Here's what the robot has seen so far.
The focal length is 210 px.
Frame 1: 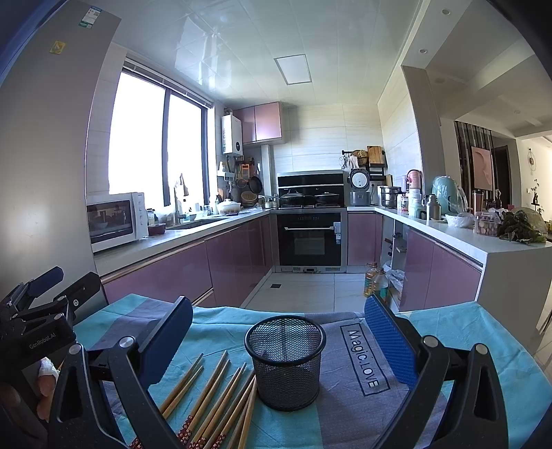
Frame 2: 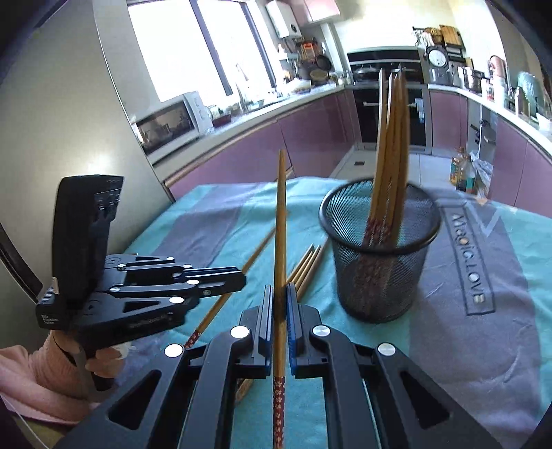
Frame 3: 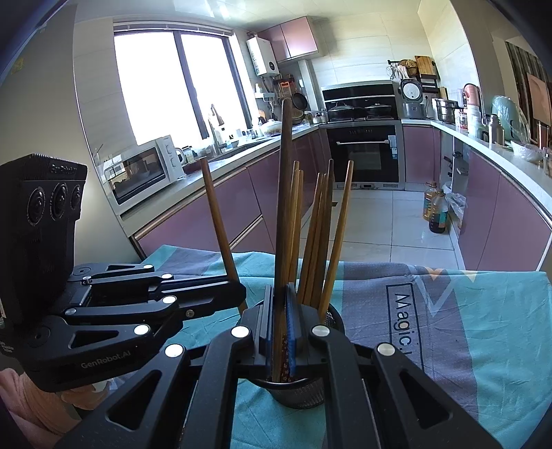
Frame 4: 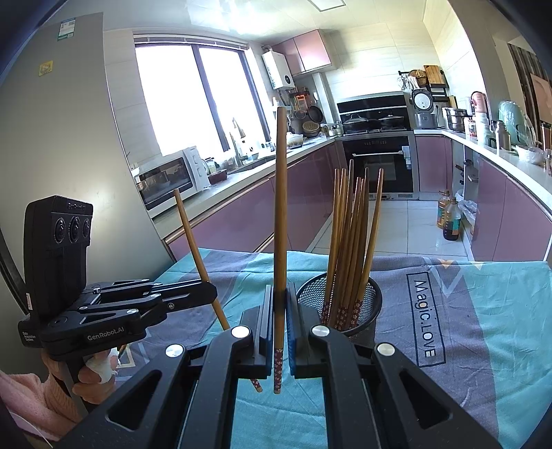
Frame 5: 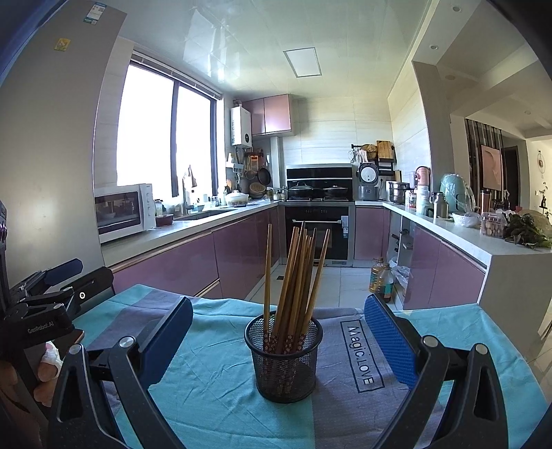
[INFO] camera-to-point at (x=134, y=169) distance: 4.1ft
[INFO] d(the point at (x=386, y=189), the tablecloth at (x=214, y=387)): 8.4ft
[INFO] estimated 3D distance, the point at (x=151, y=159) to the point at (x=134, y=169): 0.7ft
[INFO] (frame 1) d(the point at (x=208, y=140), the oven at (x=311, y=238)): 6.0ft
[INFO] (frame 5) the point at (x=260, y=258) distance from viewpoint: 6.7ft
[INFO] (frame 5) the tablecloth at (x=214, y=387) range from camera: 0.8ft
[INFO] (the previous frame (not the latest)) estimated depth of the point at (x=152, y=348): 1.0ft
